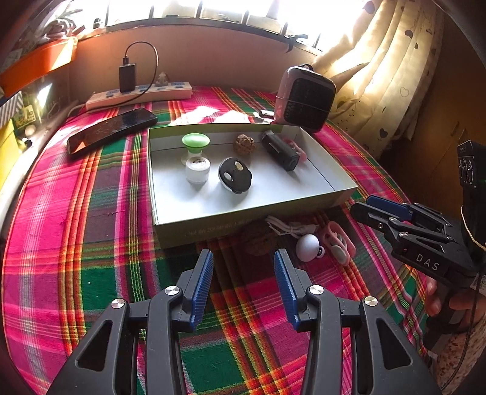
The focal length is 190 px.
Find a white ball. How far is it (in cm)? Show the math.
Pixel: (308, 248)
Edge pixels: (295, 252), (319, 243)
Apparent size = sqrt((319 - 295)^2 + (252 - 243)^2) = 26 px
Physical size ≈ 2.3 cm
Distance = focal length * physical size / apparent size = 190 * 2.3 / 26 = 16.8 cm
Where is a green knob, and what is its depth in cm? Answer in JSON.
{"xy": [196, 143], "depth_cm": 19.7}
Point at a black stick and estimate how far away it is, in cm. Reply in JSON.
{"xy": [279, 150], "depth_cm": 24.4}
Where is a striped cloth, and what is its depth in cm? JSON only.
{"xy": [91, 243], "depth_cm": 12.8}
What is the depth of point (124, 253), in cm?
13.4
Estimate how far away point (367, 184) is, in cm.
30.2
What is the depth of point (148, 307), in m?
0.06
